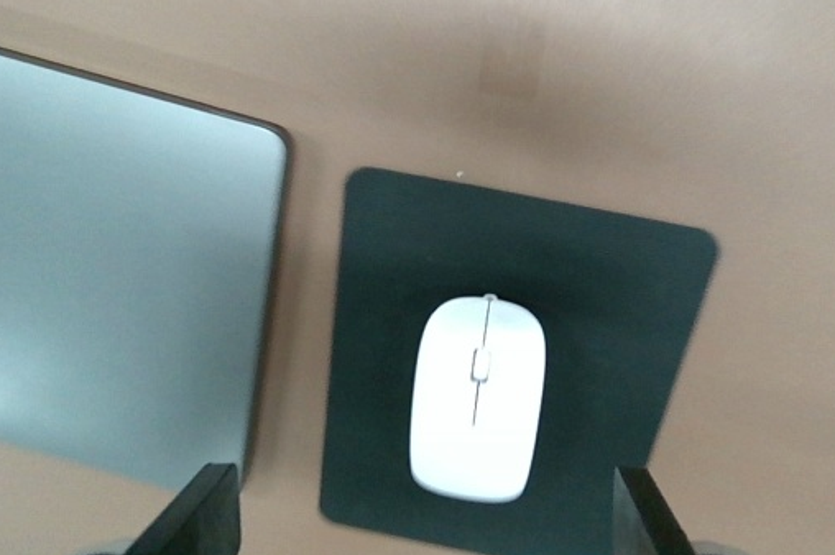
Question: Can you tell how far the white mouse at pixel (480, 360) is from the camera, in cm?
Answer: 29.0

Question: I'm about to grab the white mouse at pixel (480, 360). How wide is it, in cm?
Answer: 5.8

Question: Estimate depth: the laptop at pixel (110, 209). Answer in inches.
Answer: 11.3

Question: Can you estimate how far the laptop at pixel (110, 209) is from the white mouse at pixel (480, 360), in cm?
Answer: 18.2

